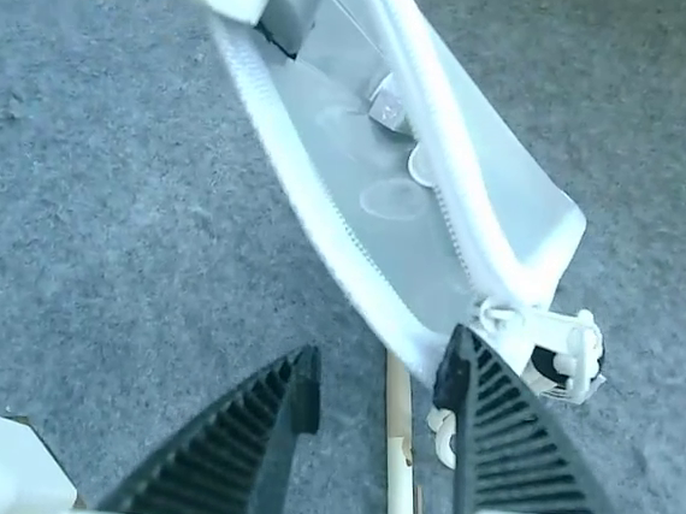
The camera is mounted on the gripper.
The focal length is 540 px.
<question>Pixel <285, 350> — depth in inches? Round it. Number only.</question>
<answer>9</answer>
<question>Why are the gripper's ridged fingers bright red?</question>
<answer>They aren't red; they're black.</answer>
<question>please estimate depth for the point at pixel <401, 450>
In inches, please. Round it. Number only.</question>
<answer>8</answer>
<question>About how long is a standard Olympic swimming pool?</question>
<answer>50 metres</answer>
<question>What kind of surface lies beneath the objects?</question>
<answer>A blue-grey carpet-like surface</answer>
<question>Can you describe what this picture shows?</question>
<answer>Two dark ridged gripper fingers reach toward an open, pale zippered pouch with a few small items inside, above a blue-grey surface with a thin stick-like object on it.</answer>
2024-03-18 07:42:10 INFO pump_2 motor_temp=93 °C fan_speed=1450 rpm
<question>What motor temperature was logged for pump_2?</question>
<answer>93 °C</answer>
